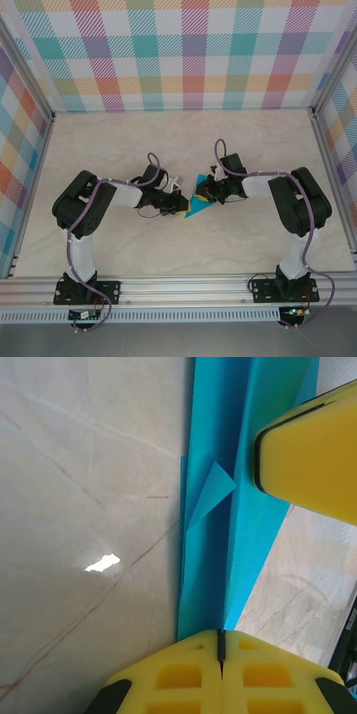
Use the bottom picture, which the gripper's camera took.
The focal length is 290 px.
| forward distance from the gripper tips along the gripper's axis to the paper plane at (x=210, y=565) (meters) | 0.005 |
